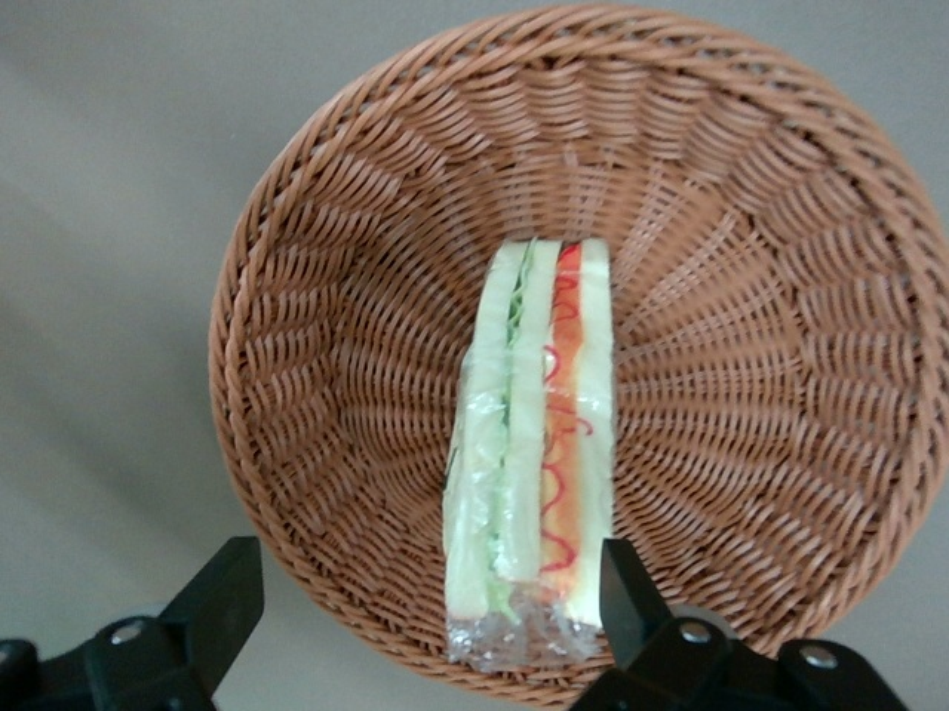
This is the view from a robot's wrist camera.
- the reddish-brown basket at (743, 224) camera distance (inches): 9
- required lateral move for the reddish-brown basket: right
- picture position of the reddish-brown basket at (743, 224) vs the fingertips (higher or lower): higher
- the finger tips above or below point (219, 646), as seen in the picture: above
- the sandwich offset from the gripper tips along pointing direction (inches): 1
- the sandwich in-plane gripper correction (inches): 1 right, 1 up
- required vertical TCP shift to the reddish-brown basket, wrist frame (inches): 4 up
